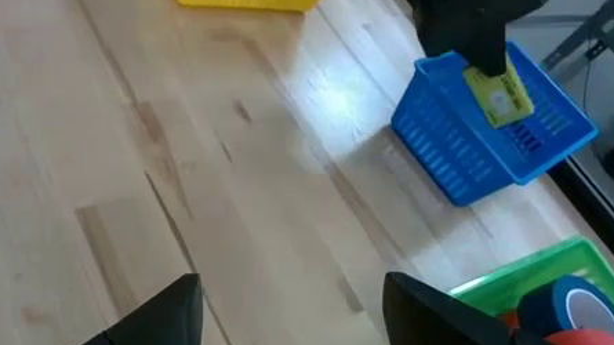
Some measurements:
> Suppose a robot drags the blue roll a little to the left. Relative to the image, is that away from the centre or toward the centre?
toward the centre
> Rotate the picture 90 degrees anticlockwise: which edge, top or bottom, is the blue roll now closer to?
top
